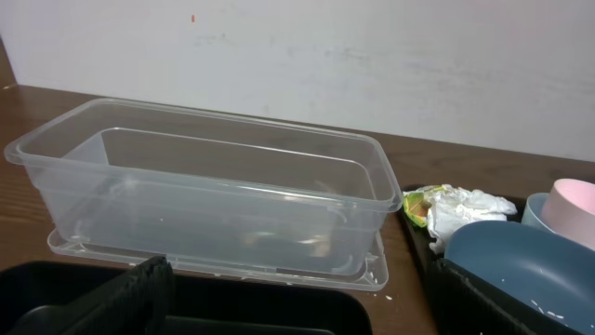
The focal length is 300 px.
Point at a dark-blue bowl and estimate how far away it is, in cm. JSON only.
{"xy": [537, 265], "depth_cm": 32.2}
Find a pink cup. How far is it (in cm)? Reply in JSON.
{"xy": [569, 206], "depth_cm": 31.4}
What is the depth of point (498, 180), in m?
0.52
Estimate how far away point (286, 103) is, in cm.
59.7
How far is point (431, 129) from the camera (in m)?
0.63
